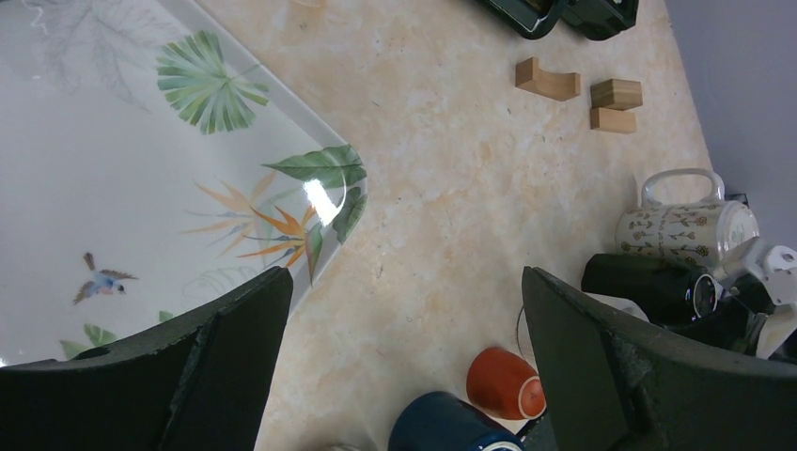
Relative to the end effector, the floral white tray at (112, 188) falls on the left.
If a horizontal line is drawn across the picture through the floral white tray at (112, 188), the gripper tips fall below it.
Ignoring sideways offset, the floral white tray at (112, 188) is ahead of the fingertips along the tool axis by 99 millimeters.
